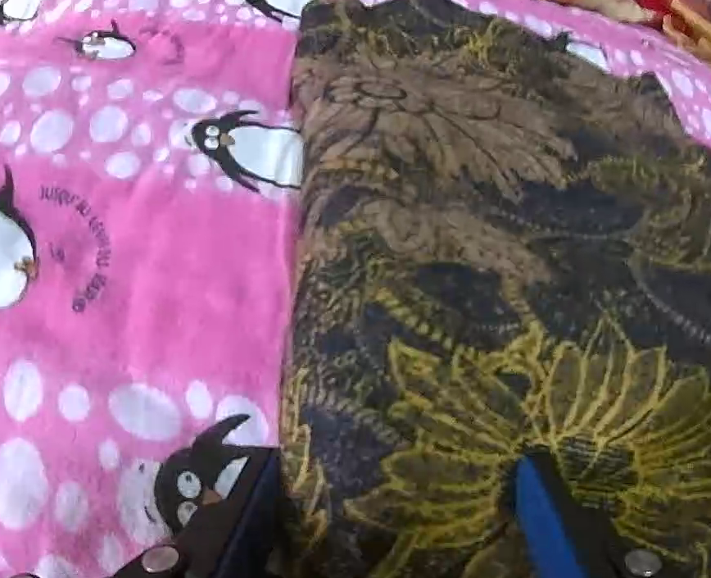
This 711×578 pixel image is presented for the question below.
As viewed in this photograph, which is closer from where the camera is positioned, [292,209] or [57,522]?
[57,522]

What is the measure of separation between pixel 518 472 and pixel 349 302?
53 millimetres

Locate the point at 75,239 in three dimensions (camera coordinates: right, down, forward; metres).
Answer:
(-0.088, -0.017, 0.139)

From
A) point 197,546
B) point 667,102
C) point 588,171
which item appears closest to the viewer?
point 197,546

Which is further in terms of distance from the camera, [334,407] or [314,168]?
[314,168]

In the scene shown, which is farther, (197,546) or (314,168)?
(314,168)

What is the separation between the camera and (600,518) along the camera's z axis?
0.254 ft

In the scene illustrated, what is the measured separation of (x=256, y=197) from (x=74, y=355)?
8.3 cm

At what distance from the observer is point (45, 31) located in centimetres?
21.2

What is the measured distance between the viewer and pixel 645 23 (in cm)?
41.3

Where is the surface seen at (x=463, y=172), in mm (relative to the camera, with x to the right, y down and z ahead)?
(32, -35, 145)

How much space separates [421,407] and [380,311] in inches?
0.88

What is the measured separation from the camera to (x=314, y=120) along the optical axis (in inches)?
6.12

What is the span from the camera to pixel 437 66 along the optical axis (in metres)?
0.21

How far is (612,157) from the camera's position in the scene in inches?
7.08

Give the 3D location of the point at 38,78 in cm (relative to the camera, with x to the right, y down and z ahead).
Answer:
(-14.0, -9.5, 17.4)

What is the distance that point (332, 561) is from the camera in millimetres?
85

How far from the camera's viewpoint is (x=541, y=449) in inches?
4.09

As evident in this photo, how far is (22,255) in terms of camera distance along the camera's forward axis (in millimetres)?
129

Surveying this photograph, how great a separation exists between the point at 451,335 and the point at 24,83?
0.20m

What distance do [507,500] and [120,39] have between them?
26.4 cm

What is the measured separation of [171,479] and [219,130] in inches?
5.33

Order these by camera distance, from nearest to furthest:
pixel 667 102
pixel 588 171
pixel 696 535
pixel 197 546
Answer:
pixel 197 546
pixel 696 535
pixel 588 171
pixel 667 102
